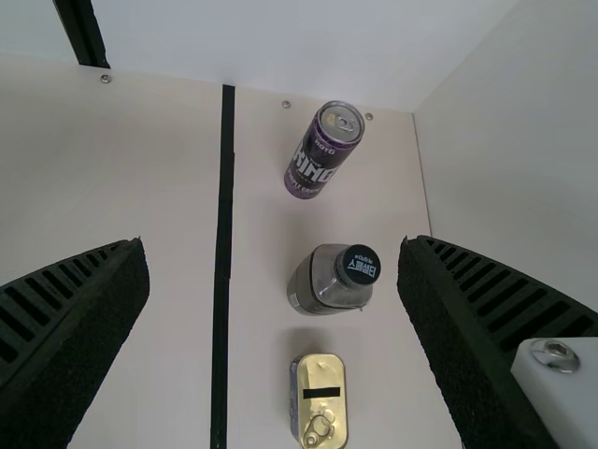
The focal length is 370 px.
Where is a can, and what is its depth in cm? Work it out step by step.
Pixel: (334, 131)
Endpoints: (304, 138), (341, 162)
Size in pixels = √((341 - 304)² + (162 - 138)²) = 44 px
Physical size ≈ 5.1 cm
Distance from the camera = focal length · physical size / size in pixels = 370 · 5.1 / 44 = 42.9 cm
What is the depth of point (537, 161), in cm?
39.8
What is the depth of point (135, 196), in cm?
46.1
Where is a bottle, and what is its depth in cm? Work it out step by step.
Pixel: (333, 281)
Endpoints: (334, 244), (334, 312)
Size in pixels = 312 - 244 = 68 px
Physical size ≈ 7.0 cm
Distance from the camera = focal length · physical size / size in pixels = 370 · 7.0 / 68 = 38.1 cm
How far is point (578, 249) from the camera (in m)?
0.351
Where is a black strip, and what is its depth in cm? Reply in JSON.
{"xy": [76, 13], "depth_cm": 43.0}
